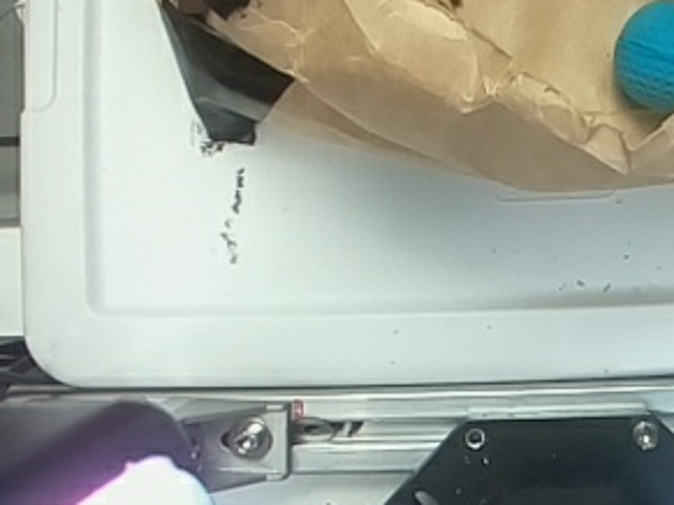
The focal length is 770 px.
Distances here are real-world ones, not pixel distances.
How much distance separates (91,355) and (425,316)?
0.129 meters

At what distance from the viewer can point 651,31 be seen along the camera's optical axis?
9.58 inches

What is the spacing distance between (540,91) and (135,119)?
7.65 inches

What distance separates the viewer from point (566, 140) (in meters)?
0.157

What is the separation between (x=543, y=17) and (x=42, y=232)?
211 mm

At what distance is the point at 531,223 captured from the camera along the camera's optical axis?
0.282 meters

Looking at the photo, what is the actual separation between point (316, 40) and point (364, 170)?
0.117 m

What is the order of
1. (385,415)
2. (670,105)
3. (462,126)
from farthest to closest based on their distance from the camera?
(385,415), (670,105), (462,126)

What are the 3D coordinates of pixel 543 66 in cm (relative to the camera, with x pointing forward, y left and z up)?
(27.9, -7.7, 7.0)

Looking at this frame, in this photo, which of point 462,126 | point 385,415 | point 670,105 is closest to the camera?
point 462,126

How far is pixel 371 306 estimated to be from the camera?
293mm

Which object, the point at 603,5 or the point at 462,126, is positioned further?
the point at 603,5

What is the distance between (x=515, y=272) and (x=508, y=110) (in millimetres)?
131

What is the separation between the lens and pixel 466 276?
0.287 metres

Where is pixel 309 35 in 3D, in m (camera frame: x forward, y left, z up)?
(0.179, 0.007, 0.051)

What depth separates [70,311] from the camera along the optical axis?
312 millimetres

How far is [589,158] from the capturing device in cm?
15.7

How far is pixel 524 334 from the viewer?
0.928 feet

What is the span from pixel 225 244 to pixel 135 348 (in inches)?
2.07

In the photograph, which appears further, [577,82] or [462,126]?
[577,82]

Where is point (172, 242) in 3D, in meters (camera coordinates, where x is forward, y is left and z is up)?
(0.307, 0.063, 0.004)

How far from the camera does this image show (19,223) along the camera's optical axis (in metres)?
0.323

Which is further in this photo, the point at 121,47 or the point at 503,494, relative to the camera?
the point at 121,47
